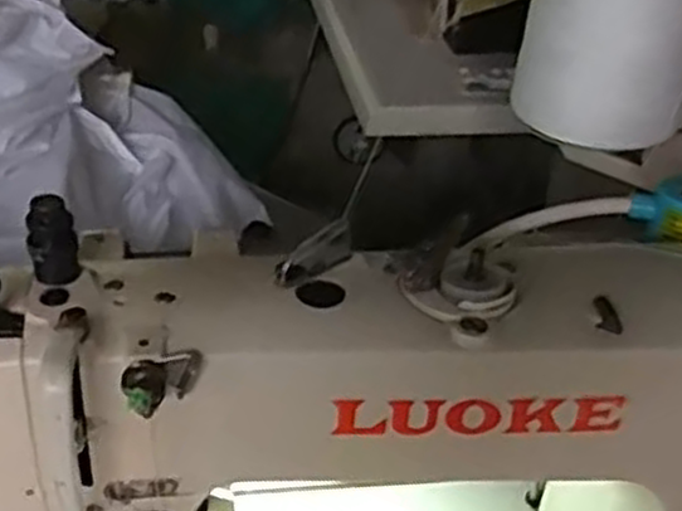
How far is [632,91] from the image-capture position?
83.2cm

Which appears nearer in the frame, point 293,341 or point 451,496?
point 293,341

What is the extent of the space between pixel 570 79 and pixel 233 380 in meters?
0.581

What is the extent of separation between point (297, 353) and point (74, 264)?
0.336 feet

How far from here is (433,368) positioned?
38.5cm

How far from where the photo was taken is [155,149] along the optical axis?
58.13 inches

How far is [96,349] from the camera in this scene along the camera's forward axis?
366mm

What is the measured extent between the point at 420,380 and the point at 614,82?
0.534 metres

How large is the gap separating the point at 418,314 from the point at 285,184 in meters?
2.252

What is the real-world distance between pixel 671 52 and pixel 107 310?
59.6cm

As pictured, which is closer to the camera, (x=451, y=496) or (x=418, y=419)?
(x=418, y=419)

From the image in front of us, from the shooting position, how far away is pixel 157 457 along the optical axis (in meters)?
0.387

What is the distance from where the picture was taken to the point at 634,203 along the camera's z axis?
50.8cm

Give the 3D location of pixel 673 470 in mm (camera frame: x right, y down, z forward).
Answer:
(158, 101, 430)

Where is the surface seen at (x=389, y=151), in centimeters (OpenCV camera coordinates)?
(13.2, -26.8, 254.2)

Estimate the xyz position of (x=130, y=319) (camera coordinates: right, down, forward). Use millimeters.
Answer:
(-84, 26, 380)

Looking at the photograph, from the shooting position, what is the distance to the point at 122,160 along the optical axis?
1401mm

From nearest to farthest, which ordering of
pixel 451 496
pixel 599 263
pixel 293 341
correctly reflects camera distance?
pixel 293 341 < pixel 599 263 < pixel 451 496

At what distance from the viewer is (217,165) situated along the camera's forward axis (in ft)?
4.984

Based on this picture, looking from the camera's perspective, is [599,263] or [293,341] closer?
[293,341]

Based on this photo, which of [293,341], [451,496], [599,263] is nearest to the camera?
[293,341]

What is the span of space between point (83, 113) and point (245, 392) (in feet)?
3.608

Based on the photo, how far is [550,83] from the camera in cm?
87.2
